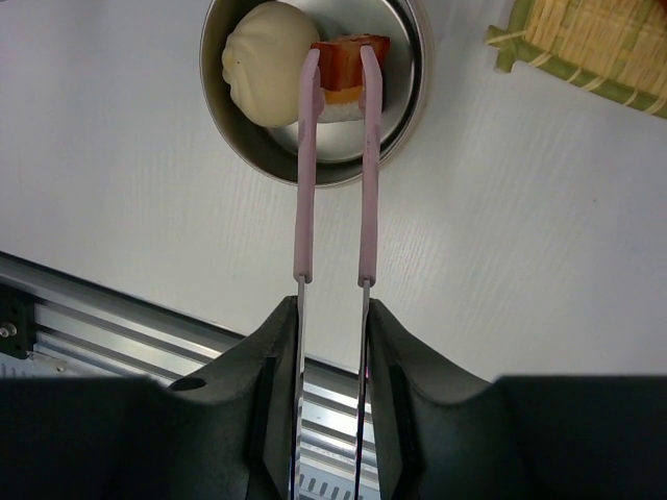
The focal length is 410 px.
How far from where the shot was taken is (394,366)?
8.5 centimetres

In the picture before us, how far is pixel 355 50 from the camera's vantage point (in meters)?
0.17

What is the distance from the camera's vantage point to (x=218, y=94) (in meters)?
0.21

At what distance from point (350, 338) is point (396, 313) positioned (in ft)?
0.14

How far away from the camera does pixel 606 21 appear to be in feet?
0.65

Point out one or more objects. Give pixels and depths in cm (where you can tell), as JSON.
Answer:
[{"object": "yellow woven mat", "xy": [589, 42], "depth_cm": 20.1}, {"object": "aluminium rail", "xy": [115, 323], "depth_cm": 34.5}, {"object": "round silver tin", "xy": [409, 109]}, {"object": "cream ball", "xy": [267, 63], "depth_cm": 19.1}]

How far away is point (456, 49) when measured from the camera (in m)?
0.22

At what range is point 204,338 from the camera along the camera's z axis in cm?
33.2

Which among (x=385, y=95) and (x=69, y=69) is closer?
(x=385, y=95)

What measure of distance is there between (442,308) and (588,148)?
0.431 feet

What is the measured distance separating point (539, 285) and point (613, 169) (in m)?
0.08

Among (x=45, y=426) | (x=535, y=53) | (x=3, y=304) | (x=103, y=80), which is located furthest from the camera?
(x=3, y=304)

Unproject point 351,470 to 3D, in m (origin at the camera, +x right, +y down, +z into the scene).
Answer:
(0.012, 0.189, 0.355)

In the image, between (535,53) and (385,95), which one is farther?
(385,95)

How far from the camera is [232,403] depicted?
0.05m

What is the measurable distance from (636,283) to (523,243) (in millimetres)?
73

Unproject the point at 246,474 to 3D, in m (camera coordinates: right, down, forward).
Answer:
(-0.015, 0.035, 0.064)

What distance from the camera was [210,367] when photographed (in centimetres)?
8.7
